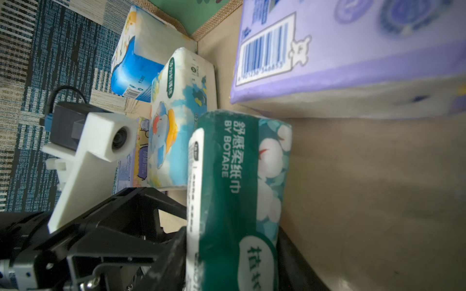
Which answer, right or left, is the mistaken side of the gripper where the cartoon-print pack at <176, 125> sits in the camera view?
Right
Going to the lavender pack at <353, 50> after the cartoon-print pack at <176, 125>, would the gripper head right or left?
Right
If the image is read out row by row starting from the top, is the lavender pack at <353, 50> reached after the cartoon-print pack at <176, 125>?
No
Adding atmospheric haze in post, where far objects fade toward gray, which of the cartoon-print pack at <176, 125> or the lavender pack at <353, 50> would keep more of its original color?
The lavender pack
